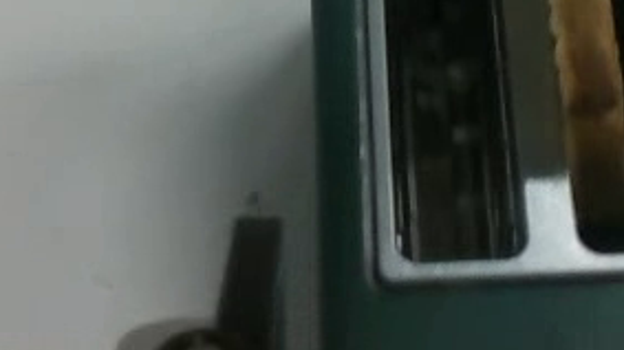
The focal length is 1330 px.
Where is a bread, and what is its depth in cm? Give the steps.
Position in the image: (585, 38)
Edges: (549, 23), (612, 14)
Span in the image = sqrt((612 - 549)^2 + (23 - 14)^2) = 64 px
Actual span ≈ 1.6 cm
Depth = focal length * actual span / span in the image = 1330 * 1.6 / 64 = 33.2 cm
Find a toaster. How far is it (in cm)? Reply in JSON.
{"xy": [342, 38], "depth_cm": 39.1}
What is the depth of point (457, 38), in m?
0.479
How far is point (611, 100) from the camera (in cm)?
33.9
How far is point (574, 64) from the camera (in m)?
0.334
